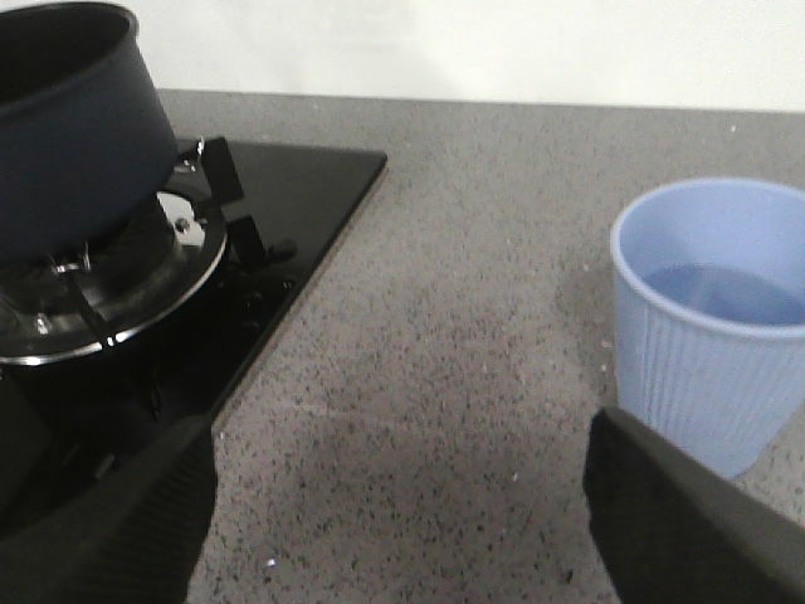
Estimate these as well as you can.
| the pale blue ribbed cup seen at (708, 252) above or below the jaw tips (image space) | Above. |
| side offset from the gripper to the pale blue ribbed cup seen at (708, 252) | Right 118mm. |
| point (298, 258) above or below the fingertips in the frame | Above. |
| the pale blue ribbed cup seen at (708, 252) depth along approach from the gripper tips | 130mm. |
